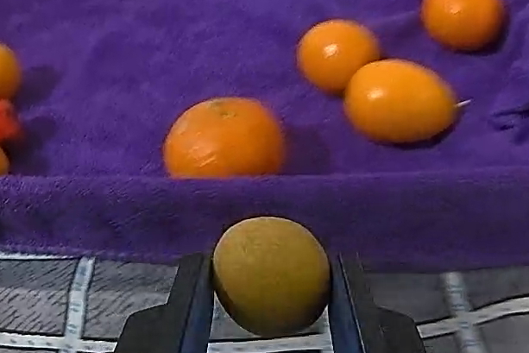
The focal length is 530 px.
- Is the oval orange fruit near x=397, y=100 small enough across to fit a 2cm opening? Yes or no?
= no
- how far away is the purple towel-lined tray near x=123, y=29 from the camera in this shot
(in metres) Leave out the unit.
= 0.283
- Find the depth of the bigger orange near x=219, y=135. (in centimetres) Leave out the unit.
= 17.5
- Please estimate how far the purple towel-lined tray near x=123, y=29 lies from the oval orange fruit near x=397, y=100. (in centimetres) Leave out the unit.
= 16.4
